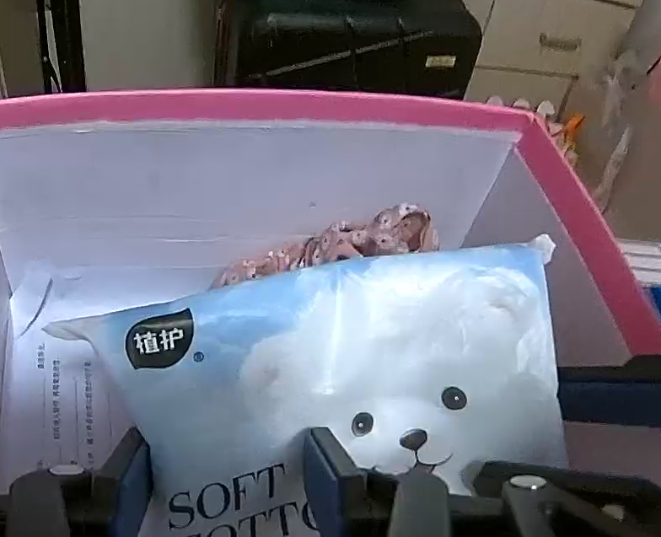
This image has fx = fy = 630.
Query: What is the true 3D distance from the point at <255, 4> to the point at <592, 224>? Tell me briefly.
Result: Straight-line distance, the point at <255, 4> to the point at <592, 224>: 25.8 inches.
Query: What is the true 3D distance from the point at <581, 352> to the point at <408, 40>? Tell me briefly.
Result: Straight-line distance, the point at <581, 352> to the point at <408, 40>: 26.7 inches.
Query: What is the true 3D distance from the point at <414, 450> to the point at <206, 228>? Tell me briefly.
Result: Straight-line distance, the point at <414, 450> to the point at <206, 228>: 4.7 inches.
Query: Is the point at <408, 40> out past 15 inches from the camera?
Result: Yes.
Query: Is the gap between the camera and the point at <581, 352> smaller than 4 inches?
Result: No.
